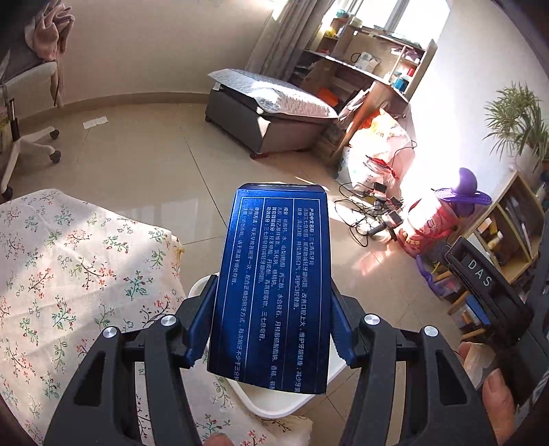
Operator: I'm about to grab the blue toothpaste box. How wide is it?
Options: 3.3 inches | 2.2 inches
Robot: 2.2 inches
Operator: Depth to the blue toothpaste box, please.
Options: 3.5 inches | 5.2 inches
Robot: 3.5 inches
